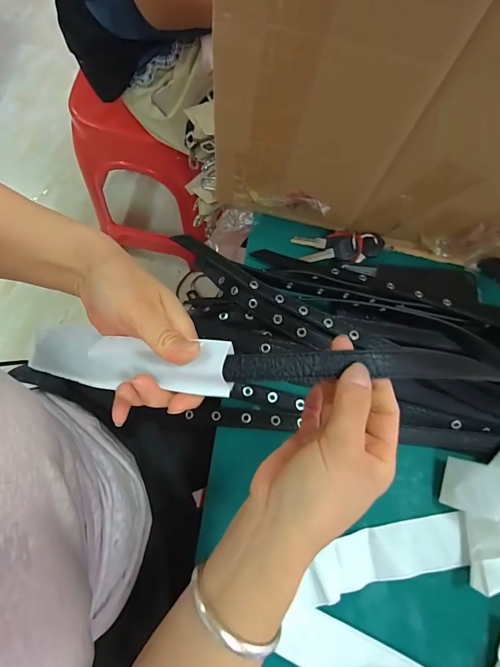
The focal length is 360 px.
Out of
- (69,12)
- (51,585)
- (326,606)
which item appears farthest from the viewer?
(69,12)

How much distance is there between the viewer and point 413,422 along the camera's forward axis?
39.2cm

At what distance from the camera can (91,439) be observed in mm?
400

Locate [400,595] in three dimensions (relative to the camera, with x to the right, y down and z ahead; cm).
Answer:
(14.0, 24.7, 35.2)

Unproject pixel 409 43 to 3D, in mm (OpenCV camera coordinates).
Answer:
(100, -183, 235)

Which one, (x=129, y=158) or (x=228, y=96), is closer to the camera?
(x=228, y=96)

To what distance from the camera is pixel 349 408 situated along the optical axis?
0.224 metres

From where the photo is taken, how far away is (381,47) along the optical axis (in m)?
0.241

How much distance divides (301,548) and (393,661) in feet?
0.738

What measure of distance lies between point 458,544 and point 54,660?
351 millimetres

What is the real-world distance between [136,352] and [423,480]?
0.316m

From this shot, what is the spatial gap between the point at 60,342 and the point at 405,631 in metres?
0.418

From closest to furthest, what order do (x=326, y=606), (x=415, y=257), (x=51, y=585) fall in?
1. (x=51, y=585)
2. (x=326, y=606)
3. (x=415, y=257)

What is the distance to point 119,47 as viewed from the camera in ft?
1.826

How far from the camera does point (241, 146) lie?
1.156 ft

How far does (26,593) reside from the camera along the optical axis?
19.9 centimetres

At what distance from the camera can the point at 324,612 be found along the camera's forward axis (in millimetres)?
339

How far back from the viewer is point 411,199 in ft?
1.219

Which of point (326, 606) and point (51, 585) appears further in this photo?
point (326, 606)

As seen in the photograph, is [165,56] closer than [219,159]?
No

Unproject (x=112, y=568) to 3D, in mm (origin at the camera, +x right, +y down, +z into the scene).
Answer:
(-137, 234, 358)

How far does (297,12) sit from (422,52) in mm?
84

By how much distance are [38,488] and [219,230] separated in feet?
1.127
